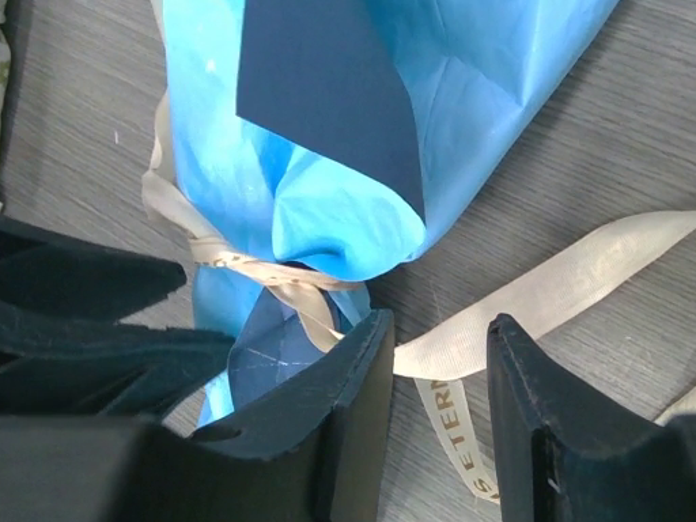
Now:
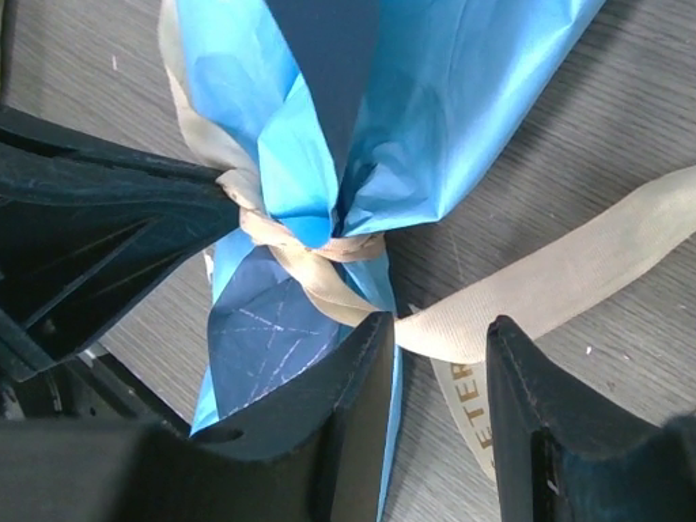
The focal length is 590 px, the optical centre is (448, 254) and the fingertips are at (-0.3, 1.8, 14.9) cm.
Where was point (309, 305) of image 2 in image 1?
[306, 340]
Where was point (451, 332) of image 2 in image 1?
[442, 352]
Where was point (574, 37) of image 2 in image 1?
[528, 117]
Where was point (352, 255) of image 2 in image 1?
[336, 285]
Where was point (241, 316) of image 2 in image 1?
[250, 354]
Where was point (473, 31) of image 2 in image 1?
[445, 109]
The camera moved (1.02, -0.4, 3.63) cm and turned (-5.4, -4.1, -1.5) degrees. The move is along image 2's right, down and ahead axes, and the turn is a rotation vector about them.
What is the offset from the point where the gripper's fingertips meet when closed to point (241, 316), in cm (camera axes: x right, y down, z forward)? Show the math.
In image 1: (250, 354)
Lens distortion: small
Corrected for the turn = (250, 354) rotated by (5.4, 4.1, 1.5) degrees = (296, 292)
Shift in x = 296 - 241 = 55 px
Pixels from centre = 296 - 448 = -152 px
Depth = (focal length * move right - pixels from centre * move ahead) / shift = (590 * 1.02 - (-152) * 3.63) / 55 = (601.8 - (-551.76)) / 55 = 1153.56 / 55 = 21.0 cm
Right of the camera = (x - centre x) * depth / focal length = (241 - 448) * 21.0 / 590 = -7.4 cm
Down from the camera = (y - centre y) * depth / focal length = (316 - 254) * 21.0 / 590 = 2.2 cm
From the fingertips = (right, down, depth) - fingertips = (-7.4, 2.2, 21.0) - (-0.3, 1.8, 14.9) = (-7.1, 0.4, 6.1) cm
Between the fingers? no
